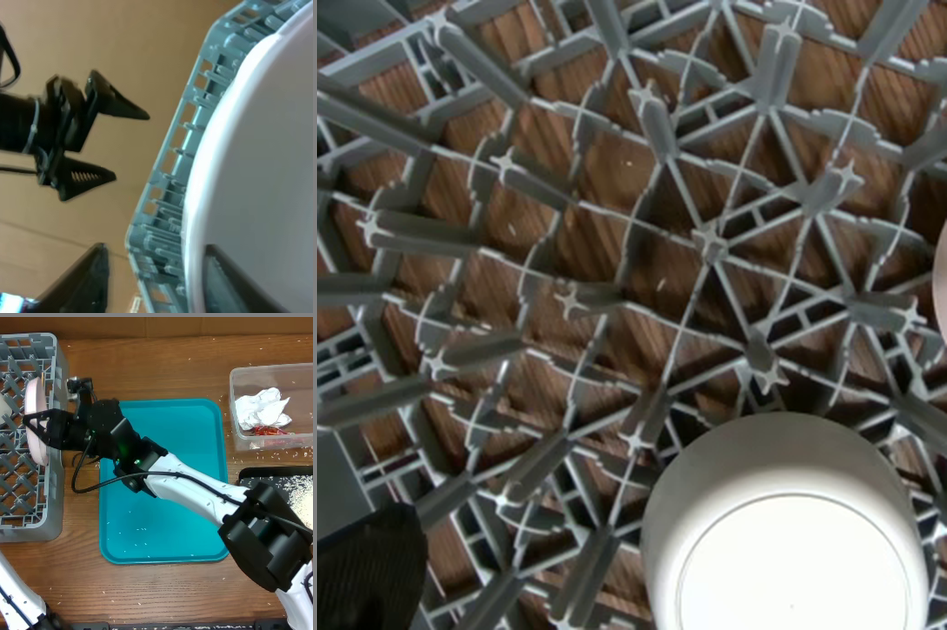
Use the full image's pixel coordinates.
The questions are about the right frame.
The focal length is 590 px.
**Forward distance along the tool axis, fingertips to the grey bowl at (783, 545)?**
Roughly 0.079 meters.

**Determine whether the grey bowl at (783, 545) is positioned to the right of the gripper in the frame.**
Yes

